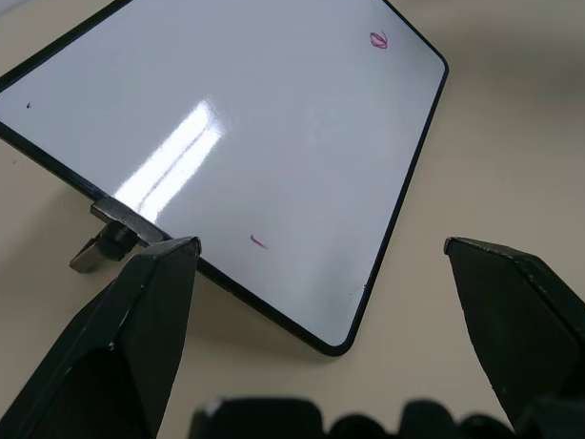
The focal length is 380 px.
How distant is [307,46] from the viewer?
245 mm

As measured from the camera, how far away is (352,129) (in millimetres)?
242

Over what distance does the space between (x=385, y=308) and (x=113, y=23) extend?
0.20m

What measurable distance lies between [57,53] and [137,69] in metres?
0.03

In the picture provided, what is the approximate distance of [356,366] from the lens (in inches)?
7.50

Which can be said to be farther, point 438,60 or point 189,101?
point 438,60

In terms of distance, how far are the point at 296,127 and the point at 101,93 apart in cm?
10.3

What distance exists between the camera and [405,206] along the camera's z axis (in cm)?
24.6

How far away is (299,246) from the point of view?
196 mm

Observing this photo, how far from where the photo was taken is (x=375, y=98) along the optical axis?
264mm

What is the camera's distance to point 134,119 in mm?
170

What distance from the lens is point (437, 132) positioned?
11.21 inches

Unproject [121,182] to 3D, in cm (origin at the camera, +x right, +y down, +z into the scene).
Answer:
(-7.2, -1.6, 15.9)

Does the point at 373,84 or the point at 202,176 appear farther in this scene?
the point at 373,84

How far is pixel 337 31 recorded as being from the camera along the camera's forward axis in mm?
267

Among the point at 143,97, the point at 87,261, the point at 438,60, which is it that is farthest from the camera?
the point at 438,60

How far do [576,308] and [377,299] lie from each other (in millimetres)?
150

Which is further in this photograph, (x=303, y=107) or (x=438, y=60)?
(x=438, y=60)

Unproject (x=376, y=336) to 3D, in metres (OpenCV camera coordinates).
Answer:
(0.045, 0.062, 0.199)

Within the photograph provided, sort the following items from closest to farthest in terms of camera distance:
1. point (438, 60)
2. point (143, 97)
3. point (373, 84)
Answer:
point (143, 97) → point (373, 84) → point (438, 60)

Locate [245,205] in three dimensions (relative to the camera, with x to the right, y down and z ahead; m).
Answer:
(-0.023, -0.007, 0.187)

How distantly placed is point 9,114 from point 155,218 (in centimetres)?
6.7

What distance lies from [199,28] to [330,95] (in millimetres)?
88
